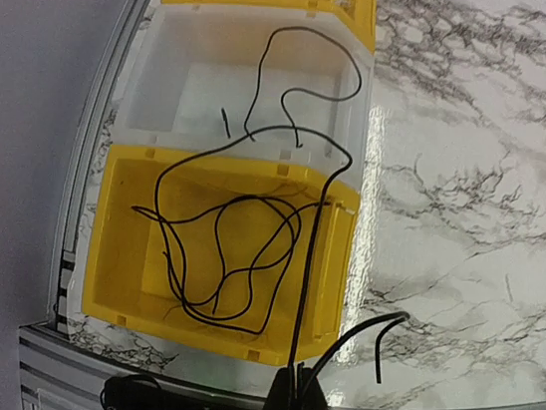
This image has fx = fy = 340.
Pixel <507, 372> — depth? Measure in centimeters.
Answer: ~24.2 centimeters.
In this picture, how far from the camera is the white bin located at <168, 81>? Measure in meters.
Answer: ~0.265 meters.
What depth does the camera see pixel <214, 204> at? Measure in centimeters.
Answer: ~27.8 centimeters.
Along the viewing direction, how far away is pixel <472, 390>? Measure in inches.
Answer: ~9.6 inches.
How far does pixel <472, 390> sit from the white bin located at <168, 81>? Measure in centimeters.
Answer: ~39.2 centimeters.
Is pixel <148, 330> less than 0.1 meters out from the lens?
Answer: No.
